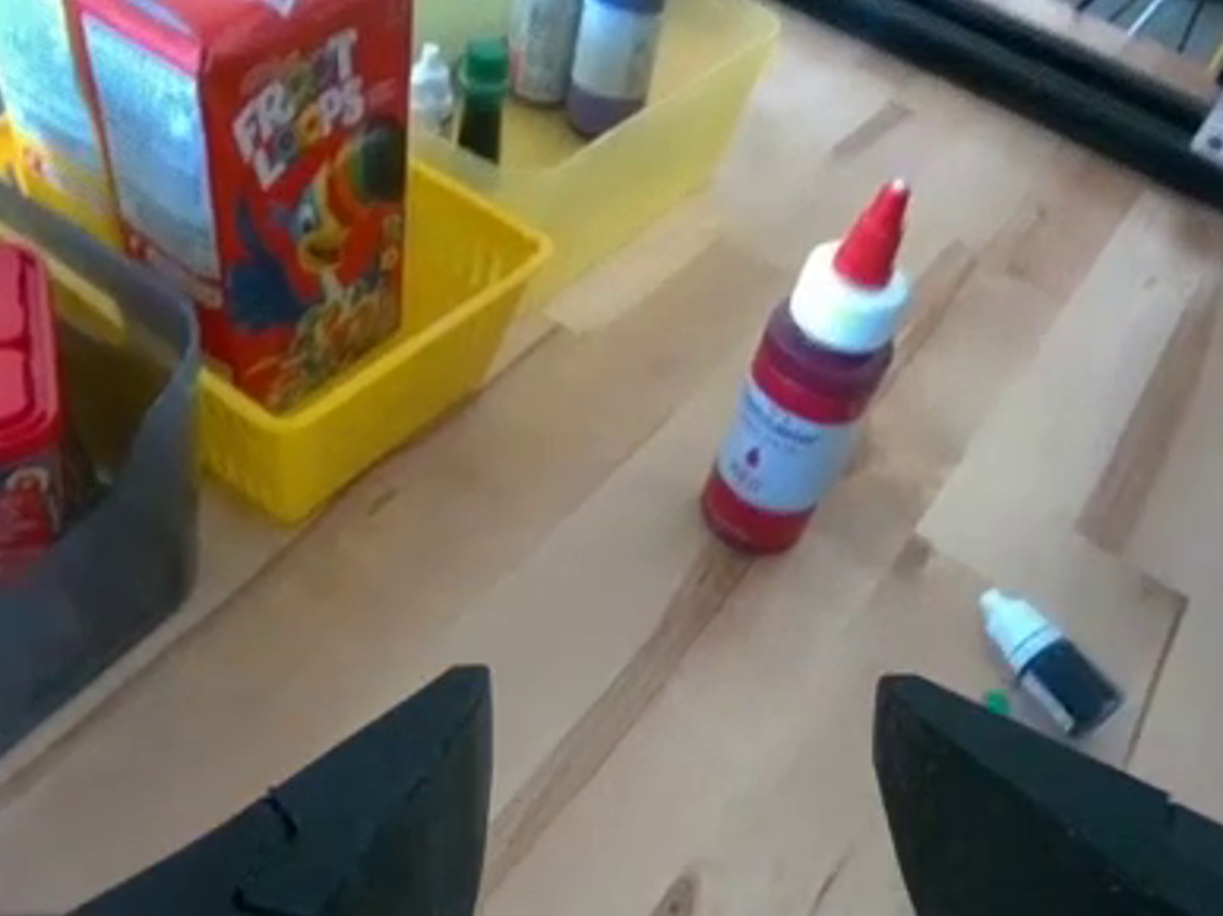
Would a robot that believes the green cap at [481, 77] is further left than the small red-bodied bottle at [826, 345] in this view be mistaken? no
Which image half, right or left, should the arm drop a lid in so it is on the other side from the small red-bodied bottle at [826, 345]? left
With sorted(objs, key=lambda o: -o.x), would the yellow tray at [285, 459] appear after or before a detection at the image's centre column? after
